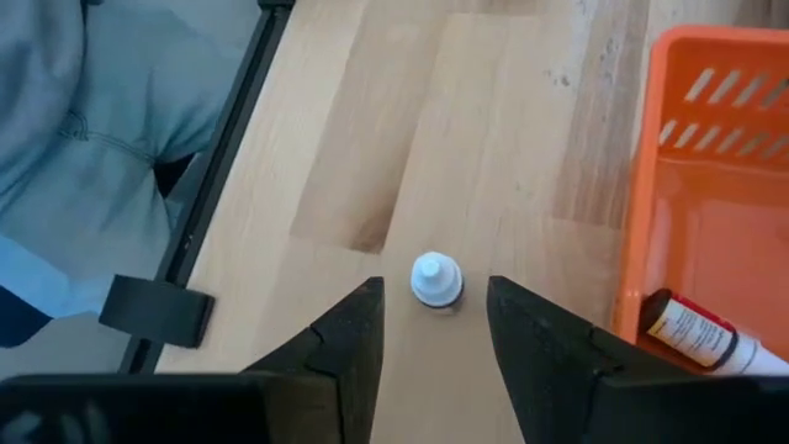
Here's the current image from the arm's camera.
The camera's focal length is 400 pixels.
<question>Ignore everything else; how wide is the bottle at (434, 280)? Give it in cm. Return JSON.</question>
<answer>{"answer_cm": 1.8}</answer>
